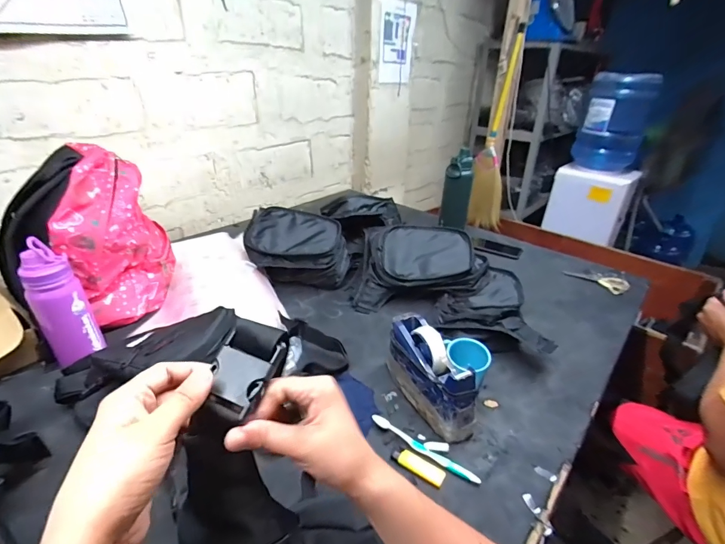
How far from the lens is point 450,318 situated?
805 millimetres

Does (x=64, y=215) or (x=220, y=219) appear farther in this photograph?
(x=220, y=219)

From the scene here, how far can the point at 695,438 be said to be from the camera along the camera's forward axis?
0.732 meters

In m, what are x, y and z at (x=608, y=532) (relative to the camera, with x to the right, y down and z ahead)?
(0.834, 0.884, 1.259)

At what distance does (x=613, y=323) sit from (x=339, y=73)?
130.4cm

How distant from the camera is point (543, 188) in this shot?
2.312 metres

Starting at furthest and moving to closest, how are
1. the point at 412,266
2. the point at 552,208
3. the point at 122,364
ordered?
1. the point at 552,208
2. the point at 412,266
3. the point at 122,364

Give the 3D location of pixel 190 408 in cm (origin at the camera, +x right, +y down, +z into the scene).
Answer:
(-11.1, 8.9, 24.1)

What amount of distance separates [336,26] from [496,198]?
3.349 ft

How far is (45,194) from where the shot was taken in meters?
0.664

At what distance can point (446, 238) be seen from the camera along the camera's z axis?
3.175ft

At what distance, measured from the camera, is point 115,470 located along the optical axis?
0.649ft

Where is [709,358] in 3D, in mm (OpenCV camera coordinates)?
(671, 167, 718)

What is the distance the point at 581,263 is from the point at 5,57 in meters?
1.524

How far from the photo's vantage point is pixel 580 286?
103.3cm

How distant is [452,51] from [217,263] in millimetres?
1690

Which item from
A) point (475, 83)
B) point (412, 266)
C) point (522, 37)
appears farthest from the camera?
point (475, 83)

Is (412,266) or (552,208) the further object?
(552,208)

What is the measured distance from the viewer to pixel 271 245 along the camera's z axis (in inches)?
36.74

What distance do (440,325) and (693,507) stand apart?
55.6cm

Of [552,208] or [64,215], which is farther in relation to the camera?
[552,208]

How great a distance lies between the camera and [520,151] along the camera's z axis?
2211mm

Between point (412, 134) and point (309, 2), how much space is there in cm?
91.1
